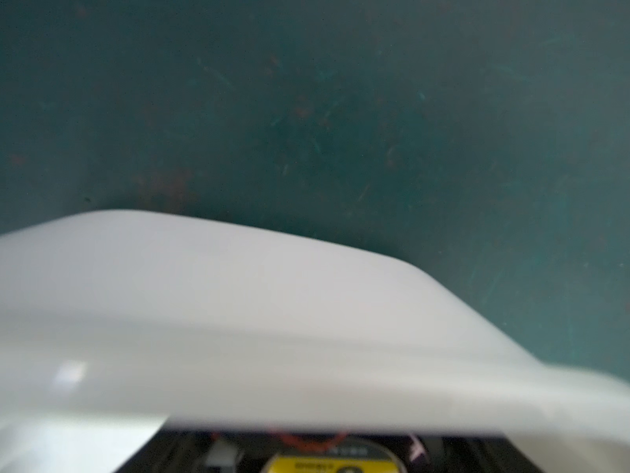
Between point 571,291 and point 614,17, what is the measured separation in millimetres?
89

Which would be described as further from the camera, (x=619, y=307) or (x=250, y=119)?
(x=619, y=307)

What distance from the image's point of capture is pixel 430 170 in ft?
0.266

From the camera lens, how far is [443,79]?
73mm

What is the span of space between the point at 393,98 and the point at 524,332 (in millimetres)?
106

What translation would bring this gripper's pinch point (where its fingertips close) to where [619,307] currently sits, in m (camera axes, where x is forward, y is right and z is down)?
(0.013, 0.128, -0.019)

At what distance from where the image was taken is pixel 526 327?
0.352ft

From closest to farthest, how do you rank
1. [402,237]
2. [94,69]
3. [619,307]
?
[94,69] < [402,237] < [619,307]

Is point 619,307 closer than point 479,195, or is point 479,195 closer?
point 479,195

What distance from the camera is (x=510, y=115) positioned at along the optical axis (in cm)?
7.8

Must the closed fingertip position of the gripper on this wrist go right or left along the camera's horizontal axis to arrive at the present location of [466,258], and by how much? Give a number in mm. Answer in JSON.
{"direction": "right", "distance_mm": 49}

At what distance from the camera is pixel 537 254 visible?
9.6 centimetres

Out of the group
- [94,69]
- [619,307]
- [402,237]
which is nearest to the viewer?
[94,69]

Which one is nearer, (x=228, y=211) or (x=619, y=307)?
(x=228, y=211)

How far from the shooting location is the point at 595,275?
0.334ft

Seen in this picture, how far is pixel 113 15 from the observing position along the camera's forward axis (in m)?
0.063

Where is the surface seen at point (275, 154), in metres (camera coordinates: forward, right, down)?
(0.076, -0.011, -0.022)

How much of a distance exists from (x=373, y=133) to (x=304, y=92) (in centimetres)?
2.2

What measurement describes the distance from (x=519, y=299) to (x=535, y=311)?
11mm

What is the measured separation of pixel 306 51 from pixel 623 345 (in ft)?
0.596

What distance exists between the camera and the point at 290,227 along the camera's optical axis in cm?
8.3

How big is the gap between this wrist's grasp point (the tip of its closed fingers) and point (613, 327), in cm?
13.1

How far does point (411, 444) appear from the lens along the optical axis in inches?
2.54

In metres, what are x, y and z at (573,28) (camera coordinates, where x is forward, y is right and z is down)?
(0.071, 0.075, -0.057)

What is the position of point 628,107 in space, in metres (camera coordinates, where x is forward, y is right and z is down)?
(0.080, 0.104, -0.040)

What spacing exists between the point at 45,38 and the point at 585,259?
0.180 meters
